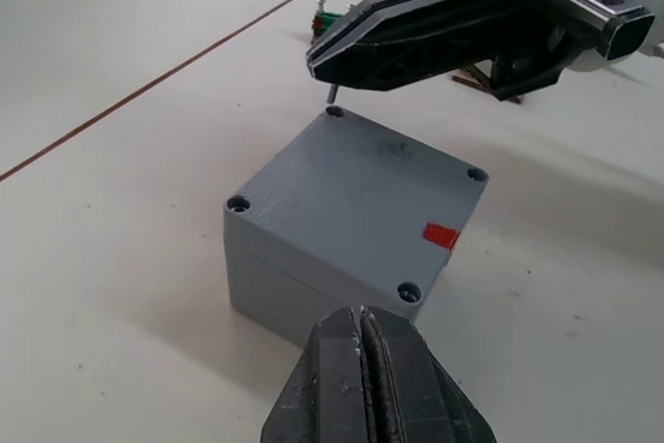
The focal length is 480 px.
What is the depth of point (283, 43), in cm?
32.5
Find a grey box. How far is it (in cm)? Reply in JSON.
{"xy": [353, 216], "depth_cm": 15.7}
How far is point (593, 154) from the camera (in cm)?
29.4
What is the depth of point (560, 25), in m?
0.155
